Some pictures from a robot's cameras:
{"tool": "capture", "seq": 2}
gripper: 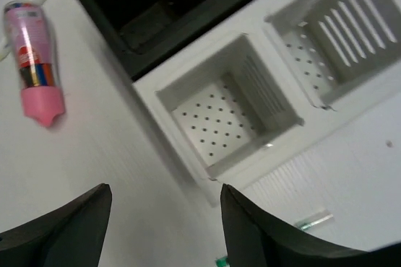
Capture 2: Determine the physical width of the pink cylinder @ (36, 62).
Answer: 3.9 centimetres.
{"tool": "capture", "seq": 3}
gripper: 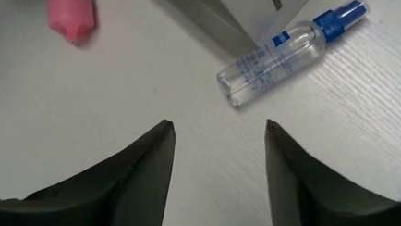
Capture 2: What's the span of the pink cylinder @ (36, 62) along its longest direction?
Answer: 13.6 centimetres.
